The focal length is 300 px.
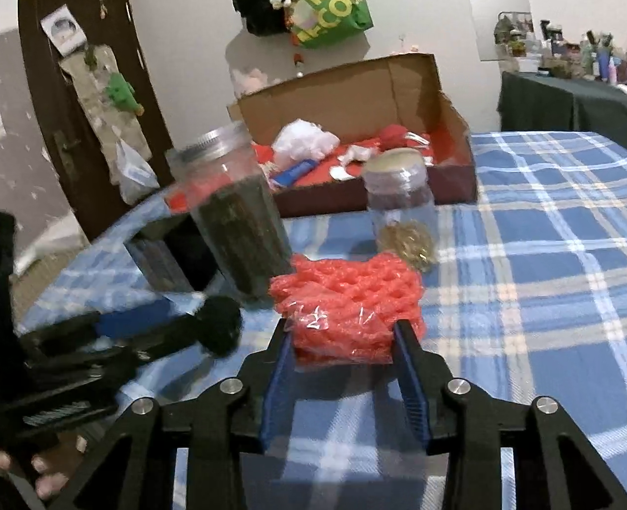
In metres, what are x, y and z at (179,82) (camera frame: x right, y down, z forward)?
(-0.796, -0.981, 1.429)

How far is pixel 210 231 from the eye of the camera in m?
0.188

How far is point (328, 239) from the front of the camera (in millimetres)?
270

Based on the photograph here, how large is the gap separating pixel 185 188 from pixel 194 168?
0.019 m

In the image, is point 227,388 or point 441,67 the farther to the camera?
point 441,67

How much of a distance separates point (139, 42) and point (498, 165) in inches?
80.29

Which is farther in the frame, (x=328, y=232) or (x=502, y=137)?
(x=502, y=137)

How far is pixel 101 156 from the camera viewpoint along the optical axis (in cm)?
119.7

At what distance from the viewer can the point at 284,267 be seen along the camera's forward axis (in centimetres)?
21.5

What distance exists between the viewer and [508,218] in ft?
0.715

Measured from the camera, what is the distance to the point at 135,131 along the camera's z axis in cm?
136.1

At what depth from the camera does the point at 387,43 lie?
3.489 ft

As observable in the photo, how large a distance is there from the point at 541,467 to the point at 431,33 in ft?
4.717

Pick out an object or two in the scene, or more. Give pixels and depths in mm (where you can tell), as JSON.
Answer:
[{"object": "checked desk", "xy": [588, 252], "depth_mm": 151}, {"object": "red foam net", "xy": [347, 310]}, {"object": "cardboard box", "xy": [367, 93], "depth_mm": 444}]

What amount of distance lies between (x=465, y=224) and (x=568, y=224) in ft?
0.311

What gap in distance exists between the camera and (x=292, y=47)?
3.879ft

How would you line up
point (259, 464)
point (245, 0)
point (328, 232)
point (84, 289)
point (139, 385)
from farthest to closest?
1. point (245, 0)
2. point (84, 289)
3. point (328, 232)
4. point (139, 385)
5. point (259, 464)

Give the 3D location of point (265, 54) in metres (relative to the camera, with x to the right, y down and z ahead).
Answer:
(-0.256, -0.966, 1.235)
